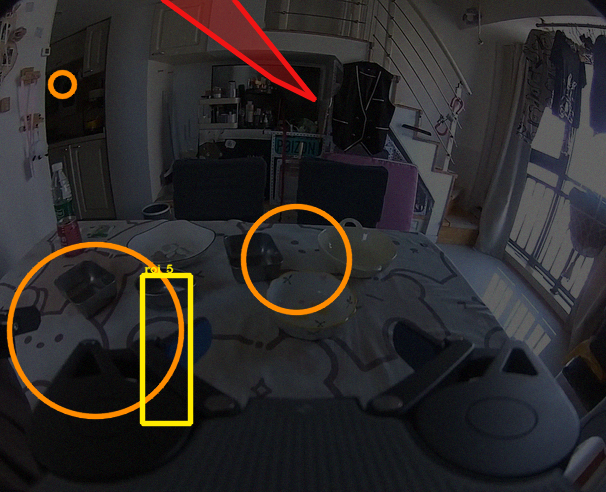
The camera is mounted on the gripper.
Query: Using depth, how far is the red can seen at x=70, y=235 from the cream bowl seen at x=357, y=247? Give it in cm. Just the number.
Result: 69.9
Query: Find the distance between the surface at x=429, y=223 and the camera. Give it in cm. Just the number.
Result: 242.6
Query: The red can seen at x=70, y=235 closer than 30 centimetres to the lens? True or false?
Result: False
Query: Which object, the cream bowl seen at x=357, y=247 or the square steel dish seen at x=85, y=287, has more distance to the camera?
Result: cream bowl
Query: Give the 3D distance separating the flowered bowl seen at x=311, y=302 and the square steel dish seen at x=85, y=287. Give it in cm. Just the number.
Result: 46.1
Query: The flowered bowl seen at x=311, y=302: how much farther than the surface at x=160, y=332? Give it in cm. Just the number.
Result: 9.5
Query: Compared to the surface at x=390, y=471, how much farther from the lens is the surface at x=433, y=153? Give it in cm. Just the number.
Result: 204.7
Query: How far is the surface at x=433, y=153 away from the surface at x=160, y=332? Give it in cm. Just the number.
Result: 236.5
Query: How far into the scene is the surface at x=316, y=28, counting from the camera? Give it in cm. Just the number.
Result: 185.1
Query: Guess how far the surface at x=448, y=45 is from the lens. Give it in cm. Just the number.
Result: 194.5
